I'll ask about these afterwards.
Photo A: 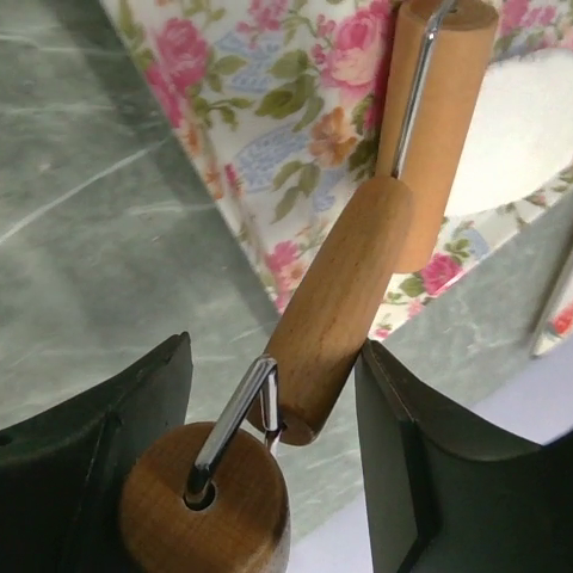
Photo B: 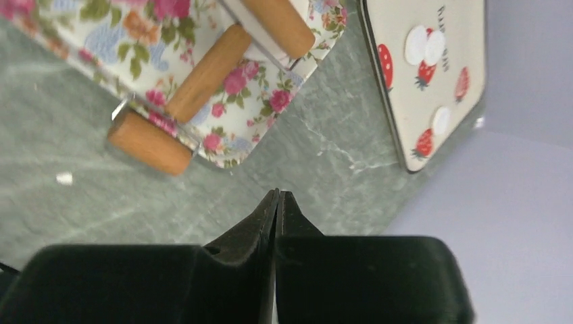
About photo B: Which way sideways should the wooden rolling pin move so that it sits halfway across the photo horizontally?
right

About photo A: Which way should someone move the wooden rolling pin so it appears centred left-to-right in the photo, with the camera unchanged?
left

